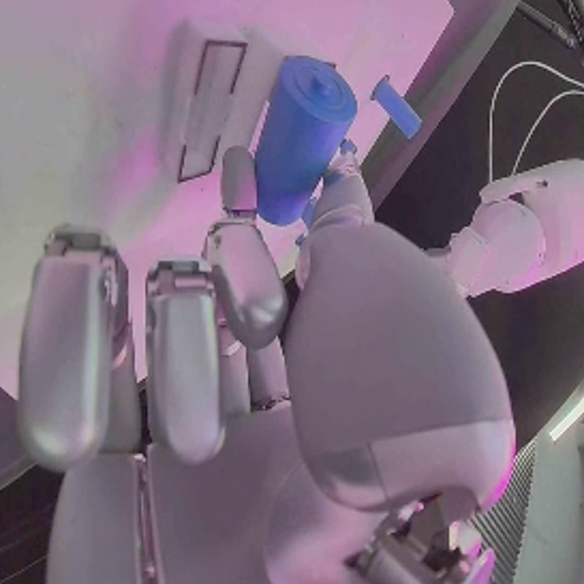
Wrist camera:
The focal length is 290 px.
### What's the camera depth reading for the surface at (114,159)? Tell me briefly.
The surface at (114,159) sits 9.6 centimeters from the camera.

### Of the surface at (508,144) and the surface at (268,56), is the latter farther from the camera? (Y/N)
N

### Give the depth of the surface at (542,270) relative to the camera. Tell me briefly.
The surface at (542,270) has a depth from the camera of 25.9 centimeters.

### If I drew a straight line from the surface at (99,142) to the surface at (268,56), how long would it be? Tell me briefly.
distance from the surface at (99,142) to the surface at (268,56) is roughly 7.0 centimeters

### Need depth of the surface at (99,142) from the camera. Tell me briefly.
In camera coordinates, the surface at (99,142) has a depth of 8.5 centimeters.

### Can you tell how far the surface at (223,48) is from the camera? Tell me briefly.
The surface at (223,48) appears at a camera distance of 8.3 centimeters.

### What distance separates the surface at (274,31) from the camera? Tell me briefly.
From where the picture was taken, the surface at (274,31) is about 10.4 centimeters away.

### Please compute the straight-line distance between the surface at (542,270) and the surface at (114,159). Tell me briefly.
distance from the surface at (542,270) to the surface at (114,159) is roughly 39.5 centimeters

